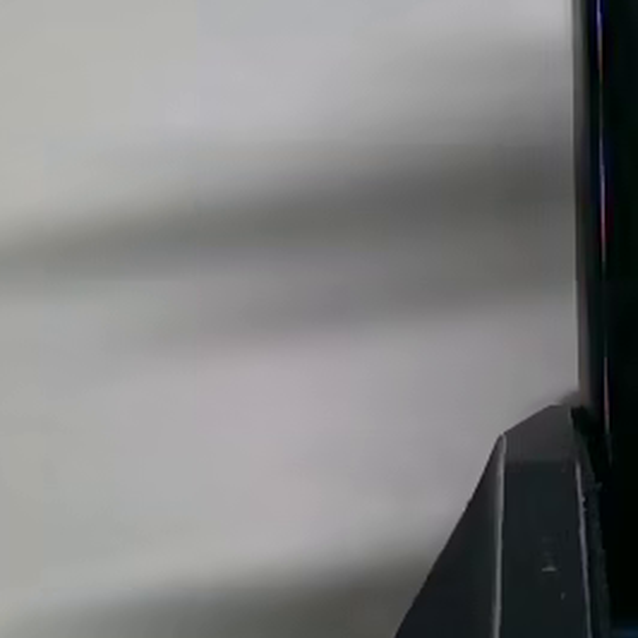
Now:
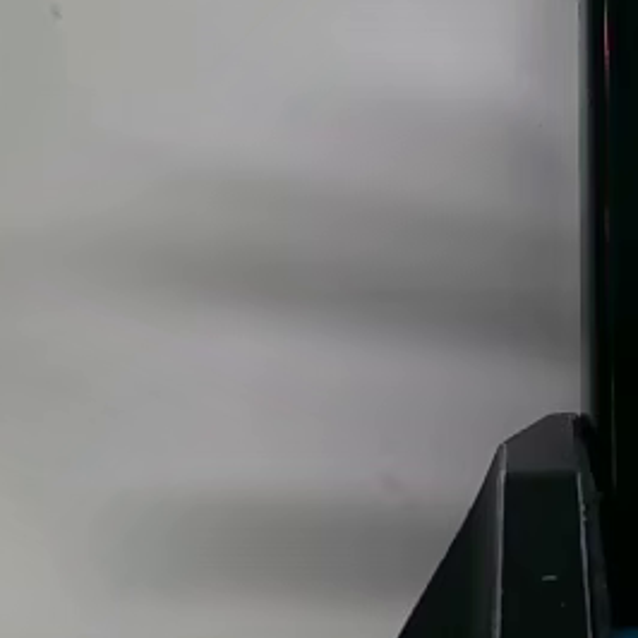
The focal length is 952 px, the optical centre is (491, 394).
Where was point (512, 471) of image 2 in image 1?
on the gripper
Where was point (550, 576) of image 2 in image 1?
on the gripper
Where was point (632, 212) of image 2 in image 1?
moved
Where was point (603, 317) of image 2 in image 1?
on the gripper
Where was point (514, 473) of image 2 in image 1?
on the gripper
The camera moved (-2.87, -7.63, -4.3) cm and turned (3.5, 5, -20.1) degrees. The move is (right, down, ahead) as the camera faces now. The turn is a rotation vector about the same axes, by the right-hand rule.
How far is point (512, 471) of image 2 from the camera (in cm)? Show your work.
Match in image 1: it moves with the camera, so can't triangulate
Depth by eye ≈ 7.9 cm
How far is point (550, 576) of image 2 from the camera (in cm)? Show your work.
Match in image 1: it moves with the camera, so can't triangulate
Depth by eye ≈ 6.7 cm
